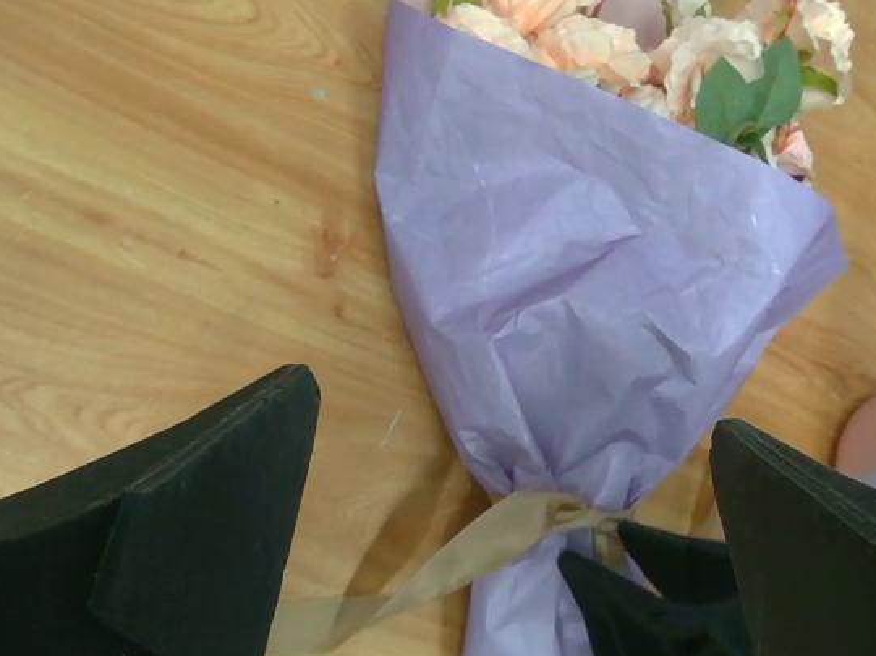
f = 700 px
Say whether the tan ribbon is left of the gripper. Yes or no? Yes.
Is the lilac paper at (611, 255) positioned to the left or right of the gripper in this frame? My answer: right.
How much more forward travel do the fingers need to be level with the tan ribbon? 1.1 inches in the pointing direction.
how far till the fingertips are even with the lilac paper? Roughly 6.6 inches.
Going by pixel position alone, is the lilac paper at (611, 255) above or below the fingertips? In the camera image, the lilac paper at (611, 255) is above the fingertips.
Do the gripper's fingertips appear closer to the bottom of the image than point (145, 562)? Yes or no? No.
